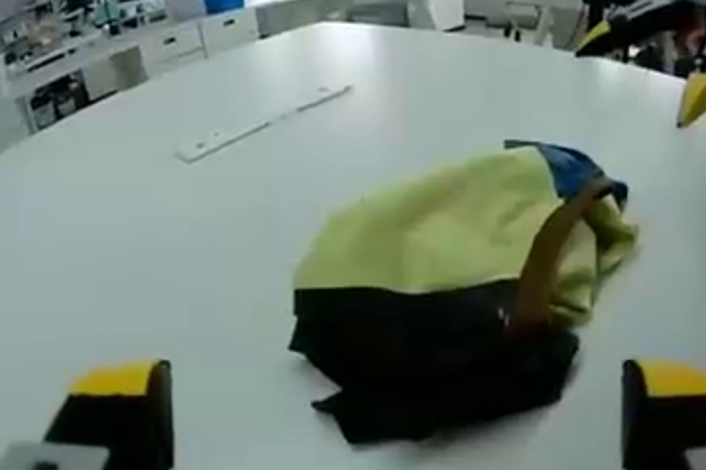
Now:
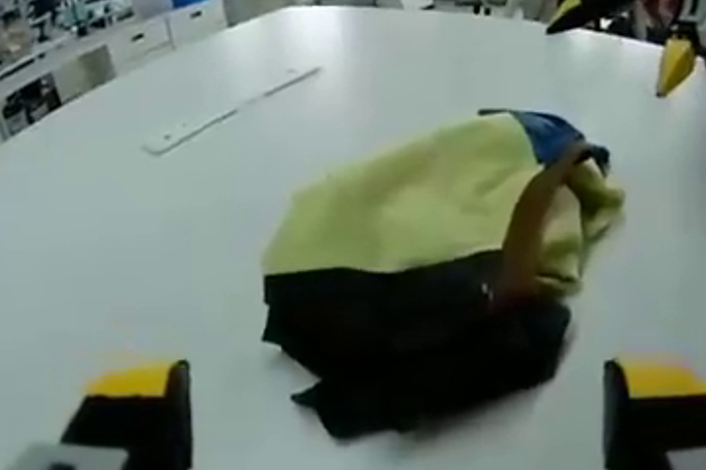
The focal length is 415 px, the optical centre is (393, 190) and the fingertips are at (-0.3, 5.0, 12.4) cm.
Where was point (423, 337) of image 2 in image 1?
[442, 356]
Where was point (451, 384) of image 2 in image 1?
[465, 401]
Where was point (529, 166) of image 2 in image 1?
[551, 199]
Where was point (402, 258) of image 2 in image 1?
[427, 281]
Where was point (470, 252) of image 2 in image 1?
[490, 279]
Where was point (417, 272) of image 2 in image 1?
[441, 295]
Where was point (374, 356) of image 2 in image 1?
[395, 371]
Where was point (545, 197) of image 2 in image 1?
[563, 231]
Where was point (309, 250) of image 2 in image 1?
[341, 269]
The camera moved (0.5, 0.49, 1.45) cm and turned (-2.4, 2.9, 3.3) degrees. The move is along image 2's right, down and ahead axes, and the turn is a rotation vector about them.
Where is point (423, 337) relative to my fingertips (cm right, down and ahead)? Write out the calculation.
Match in image 1: (442, 356)
Lens distortion: small
Without the rotation = (442, 356) rotated by (2.4, -2.9, -3.3) degrees = (429, 333)
Disparity in x = 429 − 423 = 6 px, too small to triangulate
Depth by eye ≈ 19.1 cm
Right of the camera ≈ 1.4 cm
Down from the camera ≈ 7.1 cm
Offset = (right, down, depth) − fingertips = (1.4, 7.1, 19.1) − (-0.3, 5.0, 12.4) = (1.7, 2.1, 6.7) cm
If I closed now, would that point be between the fingertips? no
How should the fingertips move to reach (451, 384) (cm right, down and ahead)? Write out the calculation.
Match in image 1: (465, 401)
Lens distortion: too large to triangulate
Depth by eye ≈ 18.4 cm
Right of the camera ≈ 2.8 cm
Down from the camera ≈ 9.4 cm
Offset = (right, down, depth) − fingertips = (2.8, 9.4, 18.4) − (-0.3, 5.0, 12.4) = (3.1, 4.4, 6.0) cm
If I closed now, would that point be between the fingertips? no
